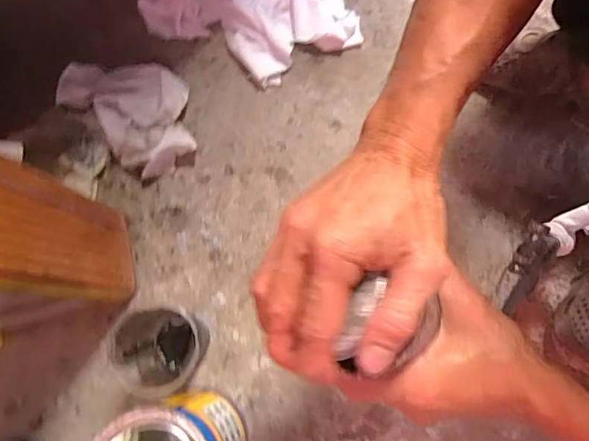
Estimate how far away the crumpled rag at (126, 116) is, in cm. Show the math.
Edges: (55, 104), (188, 104)
Actual size ≈ 15.6 cm
Size in the image = 188 − 55 = 133 px
Focal length ≈ 490 px
Distance = focal length × actual size ÷ size in the image = 490 × 15.6 ÷ 133 = 57.5 cm
